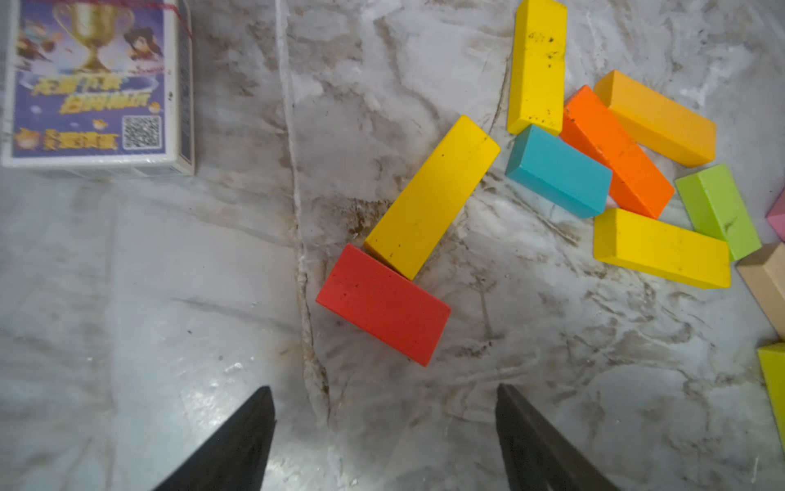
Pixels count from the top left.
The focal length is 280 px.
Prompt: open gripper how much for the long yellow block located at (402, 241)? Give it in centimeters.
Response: Approximately 3.0 centimeters.

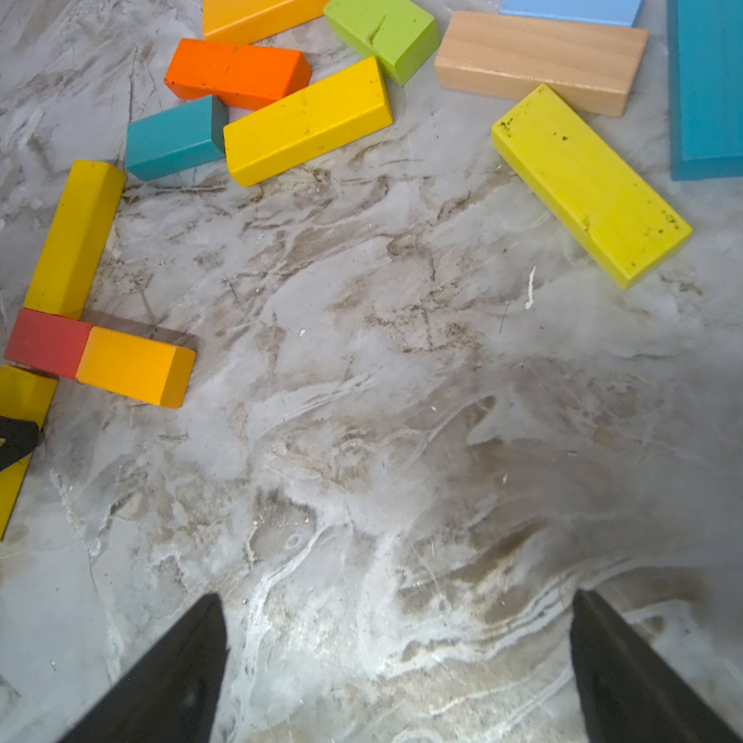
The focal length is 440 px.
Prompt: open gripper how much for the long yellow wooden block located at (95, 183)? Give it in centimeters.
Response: Approximately 3.2 centimeters.

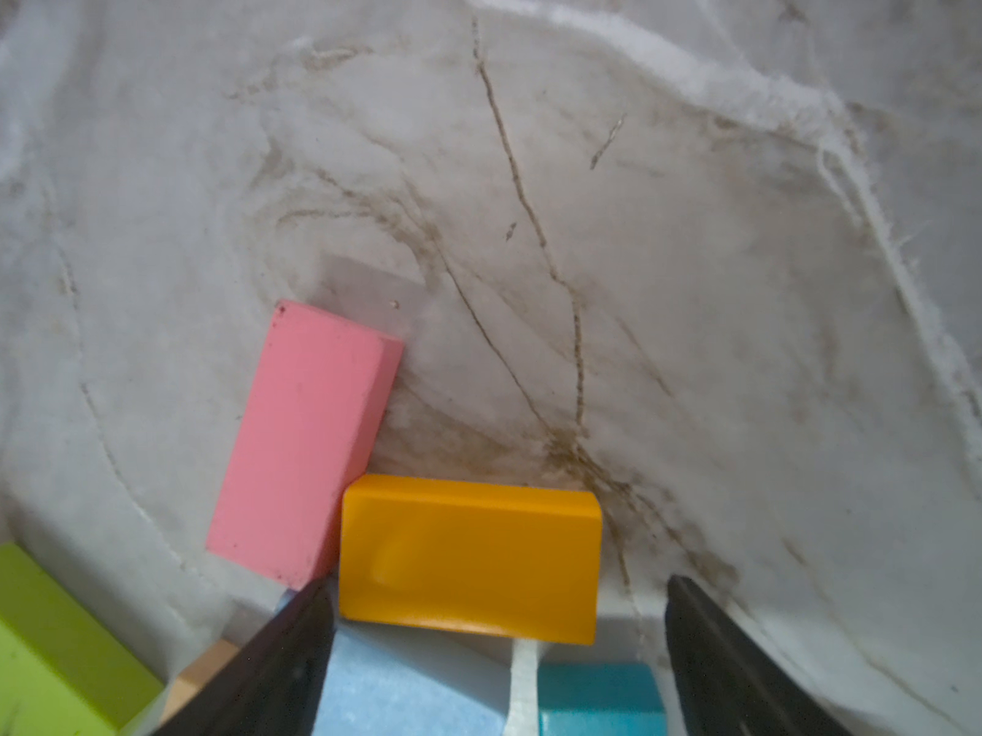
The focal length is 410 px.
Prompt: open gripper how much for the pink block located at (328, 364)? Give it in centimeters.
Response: Approximately 3.0 centimeters.

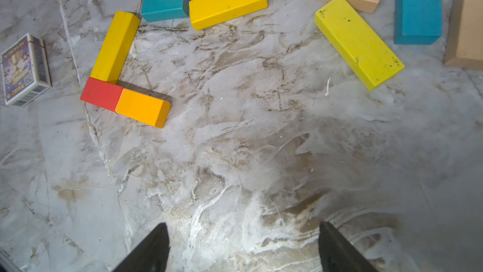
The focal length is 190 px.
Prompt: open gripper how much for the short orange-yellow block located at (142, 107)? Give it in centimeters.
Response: Approximately 2.8 centimeters.

